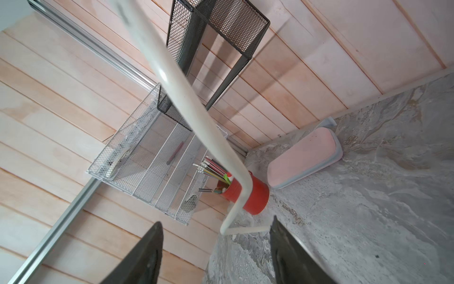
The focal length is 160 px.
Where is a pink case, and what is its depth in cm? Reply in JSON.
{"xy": [305, 157], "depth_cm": 34.2}
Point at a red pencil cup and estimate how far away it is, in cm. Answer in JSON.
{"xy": [258, 195], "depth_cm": 42.0}
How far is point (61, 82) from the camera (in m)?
0.530
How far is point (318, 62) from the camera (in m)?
0.341
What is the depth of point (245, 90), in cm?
49.1
